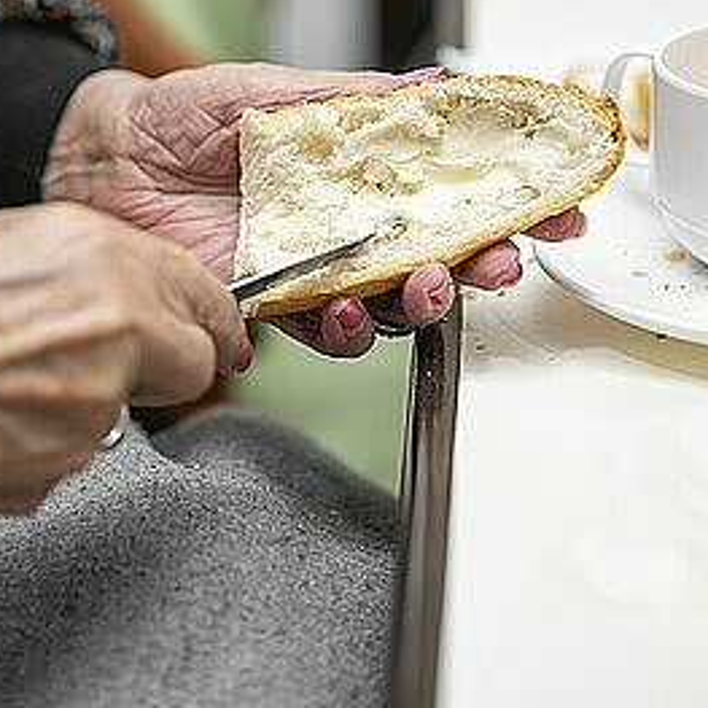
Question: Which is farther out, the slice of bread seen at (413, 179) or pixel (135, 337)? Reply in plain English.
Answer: Measured from the camera, the farther of the slice of bread seen at (413, 179) and pixel (135, 337) is the slice of bread seen at (413, 179).

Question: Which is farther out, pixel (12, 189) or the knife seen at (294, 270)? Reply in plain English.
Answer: Measured from the camera, the farther of pixel (12, 189) and the knife seen at (294, 270) is pixel (12, 189).

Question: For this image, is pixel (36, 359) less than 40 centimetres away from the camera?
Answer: nope

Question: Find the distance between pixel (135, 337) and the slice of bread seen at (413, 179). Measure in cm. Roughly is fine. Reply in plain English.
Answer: Taking depth into account, pixel (135, 337) and the slice of bread seen at (413, 179) are 18 centimetres apart.

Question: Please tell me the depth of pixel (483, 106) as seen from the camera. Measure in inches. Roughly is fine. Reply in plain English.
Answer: The distance between the lens and pixel (483, 106) is 41 inches.

